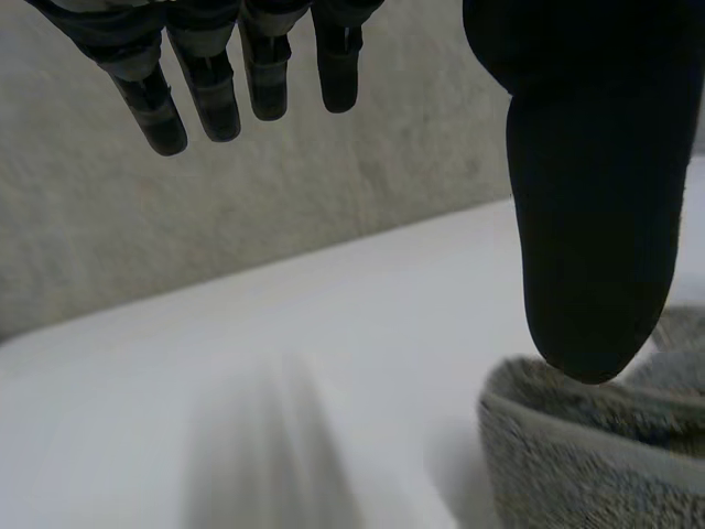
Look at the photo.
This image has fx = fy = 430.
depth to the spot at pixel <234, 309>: 22 inches
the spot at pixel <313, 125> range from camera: 26 inches
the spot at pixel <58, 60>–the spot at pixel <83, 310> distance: 13 inches
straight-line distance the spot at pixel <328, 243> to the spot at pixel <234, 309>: 8 inches
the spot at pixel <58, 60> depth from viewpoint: 21 inches
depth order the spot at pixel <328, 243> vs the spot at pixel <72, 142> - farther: the spot at pixel <328, 243>
